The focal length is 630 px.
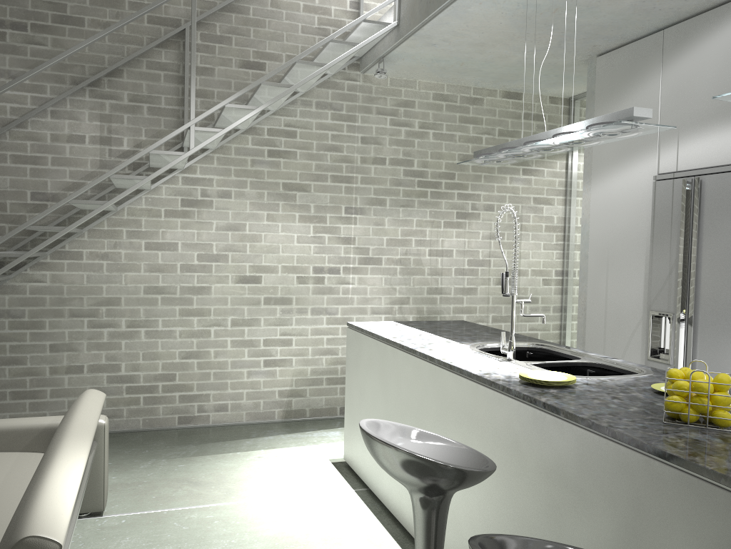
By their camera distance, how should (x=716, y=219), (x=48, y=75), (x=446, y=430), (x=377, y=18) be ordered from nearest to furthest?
1. (x=446, y=430)
2. (x=716, y=219)
3. (x=48, y=75)
4. (x=377, y=18)

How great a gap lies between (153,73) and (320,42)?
1.44m

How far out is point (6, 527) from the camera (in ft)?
7.99

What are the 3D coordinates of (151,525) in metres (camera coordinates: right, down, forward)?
(-1.13, 1.33, 3.34)

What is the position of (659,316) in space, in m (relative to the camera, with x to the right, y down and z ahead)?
(1.95, 0.28, 4.21)

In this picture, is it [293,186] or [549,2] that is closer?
[549,2]

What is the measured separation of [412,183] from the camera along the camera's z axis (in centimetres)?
566

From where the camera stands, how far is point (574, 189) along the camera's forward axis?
19.9 feet

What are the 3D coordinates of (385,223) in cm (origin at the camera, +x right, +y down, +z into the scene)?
(17, -45, 560)

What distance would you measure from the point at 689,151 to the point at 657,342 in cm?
124

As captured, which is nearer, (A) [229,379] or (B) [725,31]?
(B) [725,31]

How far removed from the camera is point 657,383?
96.8 inches

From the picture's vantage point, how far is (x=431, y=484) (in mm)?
1875

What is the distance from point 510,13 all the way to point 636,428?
3005 mm

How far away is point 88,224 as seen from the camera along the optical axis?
4.83 metres

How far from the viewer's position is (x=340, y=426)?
5.29 meters

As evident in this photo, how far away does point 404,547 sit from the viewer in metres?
3.17

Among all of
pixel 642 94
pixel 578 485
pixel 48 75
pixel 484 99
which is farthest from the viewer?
pixel 484 99

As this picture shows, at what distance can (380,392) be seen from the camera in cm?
373

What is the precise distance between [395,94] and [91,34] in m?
2.48

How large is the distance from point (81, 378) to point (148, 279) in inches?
35.4

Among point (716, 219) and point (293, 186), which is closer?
point (716, 219)

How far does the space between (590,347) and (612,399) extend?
8.99ft
